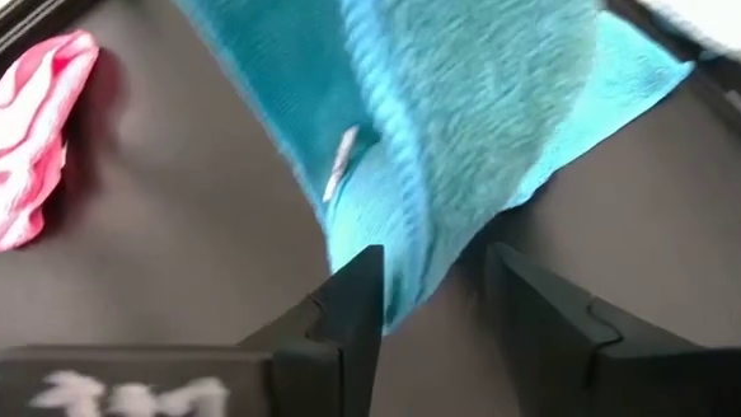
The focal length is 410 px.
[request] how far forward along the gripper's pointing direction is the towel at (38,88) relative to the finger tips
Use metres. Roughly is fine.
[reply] Close to 0.28m.
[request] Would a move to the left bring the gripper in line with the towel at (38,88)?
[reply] Yep
